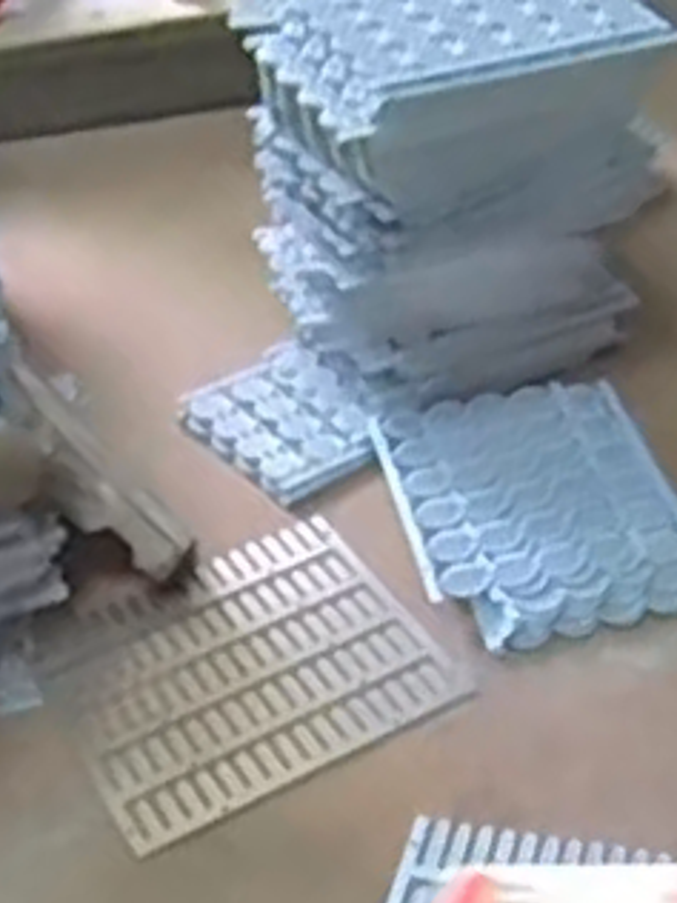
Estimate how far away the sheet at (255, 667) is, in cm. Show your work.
Opposite edges: (99, 798), (430, 634)
True size ≈ 11.5 cm
Size in the image = √((430 - 99)² + (798 - 634)²) = 369 px
Focal length ≈ 1610 px
Distance = focal length · true size / size in the image = 1610 · 11.5 / 369 = 50.2 cm
